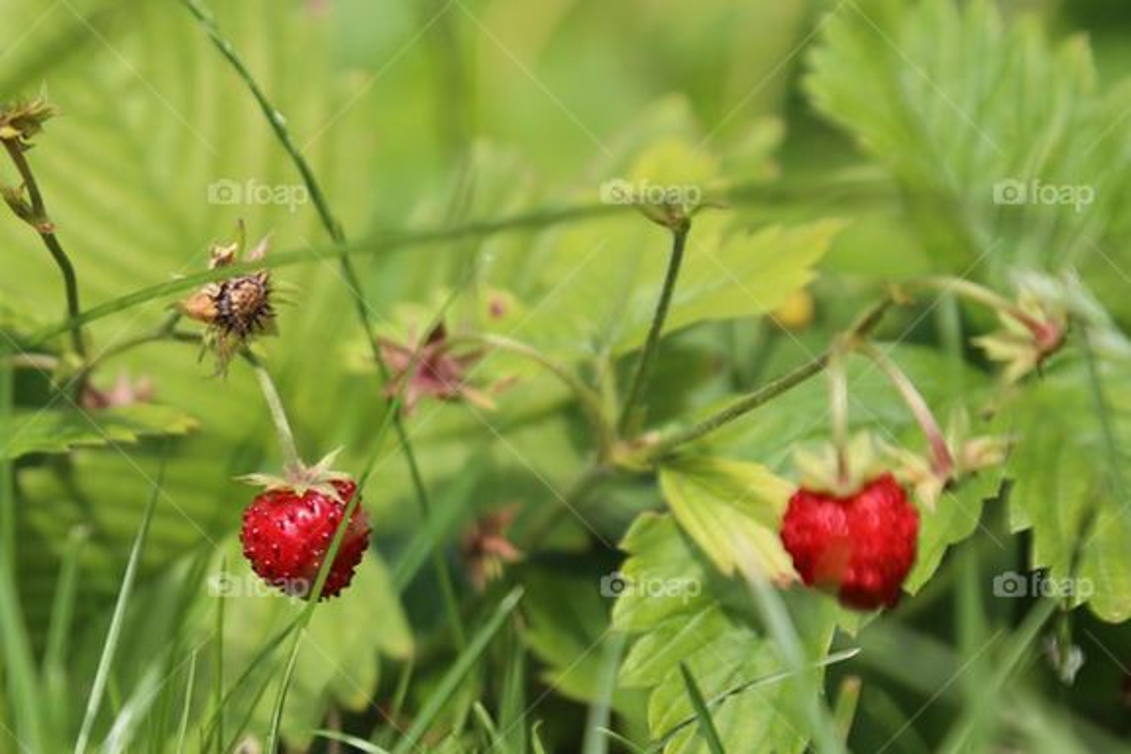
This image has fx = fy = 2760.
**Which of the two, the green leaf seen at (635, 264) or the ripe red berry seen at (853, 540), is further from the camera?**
The green leaf.

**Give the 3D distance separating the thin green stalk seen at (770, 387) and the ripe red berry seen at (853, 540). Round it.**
~1 in.

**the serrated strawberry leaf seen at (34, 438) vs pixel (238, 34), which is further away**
Pixel (238, 34).

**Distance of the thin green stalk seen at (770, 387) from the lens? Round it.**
~10 in.

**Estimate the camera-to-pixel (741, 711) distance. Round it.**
~10 in.

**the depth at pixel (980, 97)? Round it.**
~12 in.

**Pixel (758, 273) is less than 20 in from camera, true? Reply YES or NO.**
YES.

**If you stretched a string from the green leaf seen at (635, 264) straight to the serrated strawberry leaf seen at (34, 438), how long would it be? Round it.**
~3 in.

